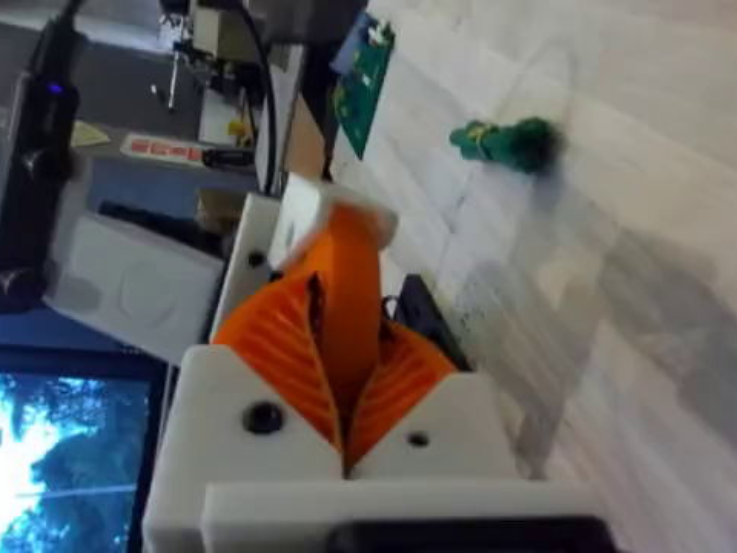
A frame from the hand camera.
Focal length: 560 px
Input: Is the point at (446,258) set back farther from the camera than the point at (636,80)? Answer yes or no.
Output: yes
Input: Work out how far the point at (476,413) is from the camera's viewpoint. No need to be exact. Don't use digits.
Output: fifteen centimetres
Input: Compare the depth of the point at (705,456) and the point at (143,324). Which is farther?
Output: the point at (143,324)
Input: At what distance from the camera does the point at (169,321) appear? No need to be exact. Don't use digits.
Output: twenty-seven centimetres
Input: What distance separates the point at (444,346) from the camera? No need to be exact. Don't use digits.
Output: forty-four centimetres
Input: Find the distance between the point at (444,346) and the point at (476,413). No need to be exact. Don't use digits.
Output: twenty-nine centimetres
